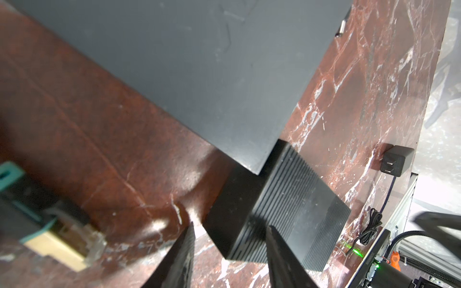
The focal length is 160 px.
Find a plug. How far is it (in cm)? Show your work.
Location: (397, 157)
Endpoints: (392, 175), (401, 146)
Apparent span = √((401 - 392)² + (175 - 146)²) = 30 px
Physical span ≈ 4.8 cm
Depth = focal length · physical span / apparent span = 160 · 4.8 / 30 = 25.6 cm
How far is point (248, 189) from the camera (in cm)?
8.9
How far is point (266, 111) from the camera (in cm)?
7.6
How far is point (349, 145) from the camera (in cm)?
19.3
